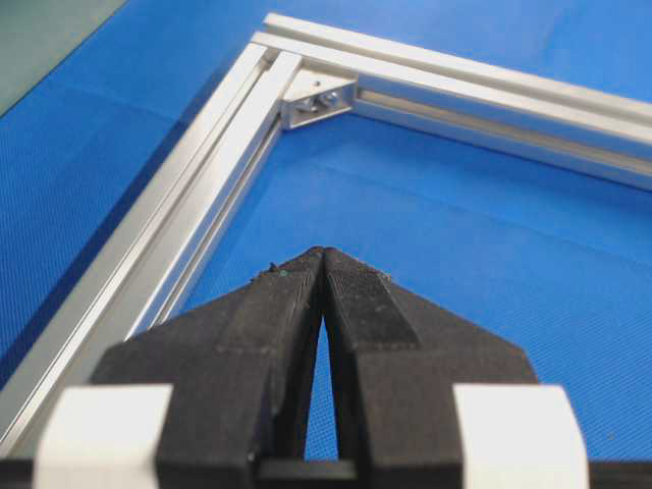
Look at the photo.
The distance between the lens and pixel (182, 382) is 7.0 cm.
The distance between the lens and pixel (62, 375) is 17.6 cm.
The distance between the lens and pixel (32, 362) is 17.5 cm.
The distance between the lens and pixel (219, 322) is 8.8 cm.
